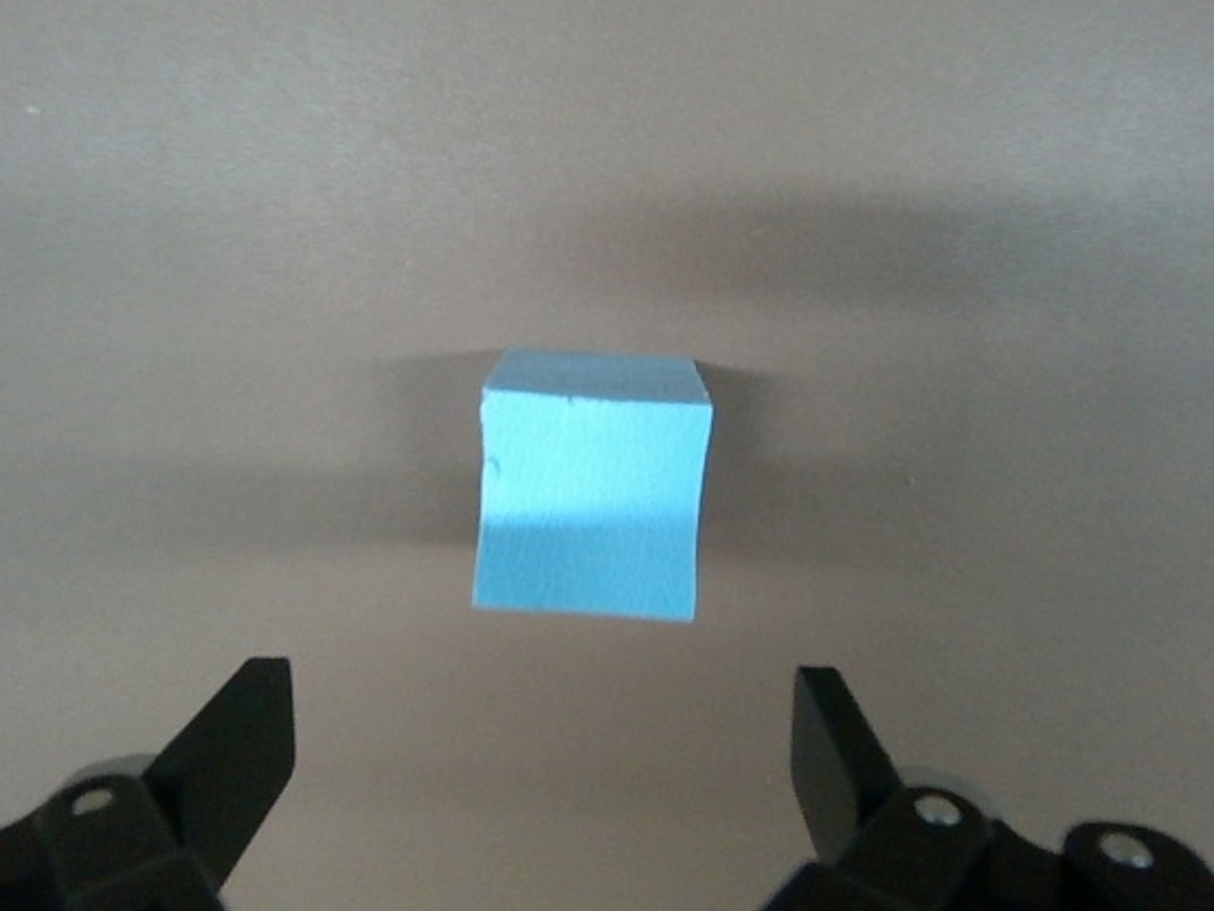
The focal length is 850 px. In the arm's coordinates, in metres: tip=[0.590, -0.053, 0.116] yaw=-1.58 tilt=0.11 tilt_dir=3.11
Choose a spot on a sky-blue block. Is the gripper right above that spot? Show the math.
Sky-blue block: at (593, 437)
Where the gripper would land: (557, 598)
Error right in the image ≈ 0.010 m
Error up in the image ≈ 0.041 m
Image right, in the arm's axes = (cos(yaw), sin(yaw)) = (cos(-1.58), sin(-1.58)) = (-0.009, -1.000)
Image up, in the arm's axes = (-sin(yaw), cos(yaw)) = (1.000, -0.009)
Move = error right × image right + error up × image up = 0.010 × (-0.009, -1.000) + 0.041 × (1.000, -0.009) = (0.041, -0.010) m
Target = tip + move = (0.590, -0.053) + (0.041, -0.010) = (0.631, -0.063) m
Length of the move = √(0.041² + (-0.010)²) = 0.042 m
Lined up (within 0.02 m)? 0.042 ≥ 0.02, so no
